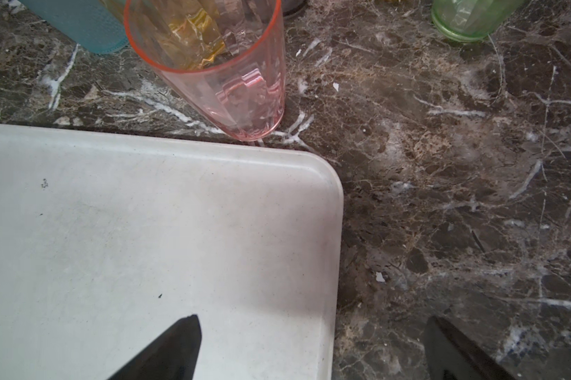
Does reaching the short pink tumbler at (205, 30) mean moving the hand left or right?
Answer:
left
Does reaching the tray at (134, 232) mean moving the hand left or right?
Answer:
left
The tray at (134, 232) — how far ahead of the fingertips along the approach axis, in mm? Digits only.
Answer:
91
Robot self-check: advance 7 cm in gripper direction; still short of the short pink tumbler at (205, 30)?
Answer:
Yes.
